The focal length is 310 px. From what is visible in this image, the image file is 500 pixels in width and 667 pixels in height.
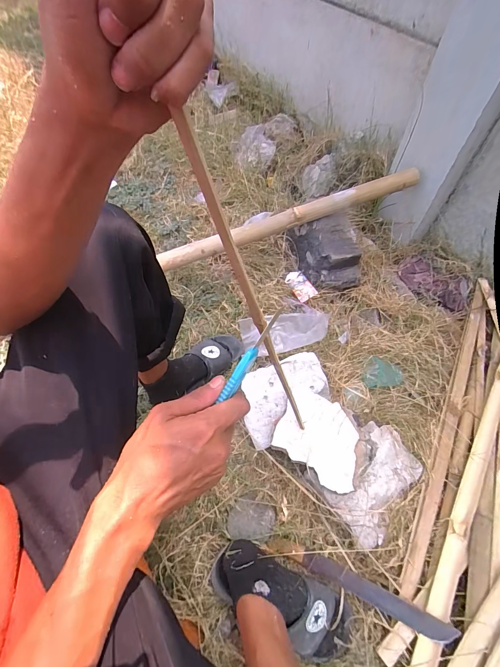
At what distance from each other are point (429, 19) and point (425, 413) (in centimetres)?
90.3

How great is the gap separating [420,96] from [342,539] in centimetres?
102.5

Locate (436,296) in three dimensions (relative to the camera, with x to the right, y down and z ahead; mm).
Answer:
(515, -103, 849)

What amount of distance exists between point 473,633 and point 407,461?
24.5 cm

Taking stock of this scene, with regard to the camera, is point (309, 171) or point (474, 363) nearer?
point (474, 363)

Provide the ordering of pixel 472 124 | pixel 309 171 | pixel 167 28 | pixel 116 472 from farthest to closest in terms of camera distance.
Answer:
1. pixel 309 171
2. pixel 472 124
3. pixel 116 472
4. pixel 167 28

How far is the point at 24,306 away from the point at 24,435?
5.05 inches

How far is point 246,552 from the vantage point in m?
0.50

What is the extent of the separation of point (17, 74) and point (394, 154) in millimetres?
1990

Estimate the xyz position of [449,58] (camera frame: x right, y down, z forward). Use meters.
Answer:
(0.441, -0.607, 0.678)

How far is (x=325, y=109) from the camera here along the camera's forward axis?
108.3cm

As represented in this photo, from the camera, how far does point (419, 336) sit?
0.77 metres

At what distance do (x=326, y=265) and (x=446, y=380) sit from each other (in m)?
0.39

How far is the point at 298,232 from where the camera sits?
34.16 inches

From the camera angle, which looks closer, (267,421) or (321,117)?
(267,421)

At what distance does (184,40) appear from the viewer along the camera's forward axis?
12.5cm

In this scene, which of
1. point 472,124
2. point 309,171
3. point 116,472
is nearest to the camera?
point 116,472

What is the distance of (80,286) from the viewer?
321mm

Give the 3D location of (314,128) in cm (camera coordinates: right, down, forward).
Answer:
(24.0, -76.6, 114.8)

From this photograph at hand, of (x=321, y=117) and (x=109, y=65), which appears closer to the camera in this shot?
(x=109, y=65)

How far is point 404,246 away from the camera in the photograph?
94.0cm

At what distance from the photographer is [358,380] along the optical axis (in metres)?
0.73

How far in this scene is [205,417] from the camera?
25.1cm
